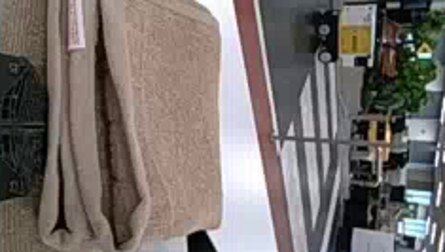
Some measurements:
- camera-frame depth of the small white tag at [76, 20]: 0.20 m
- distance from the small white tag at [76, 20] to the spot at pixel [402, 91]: 8.27 m
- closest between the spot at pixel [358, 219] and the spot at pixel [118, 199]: the spot at pixel [118, 199]
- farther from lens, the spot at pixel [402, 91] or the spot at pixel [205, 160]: the spot at pixel [402, 91]
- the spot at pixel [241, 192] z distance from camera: 0.54 m
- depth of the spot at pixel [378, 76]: 7.55 m
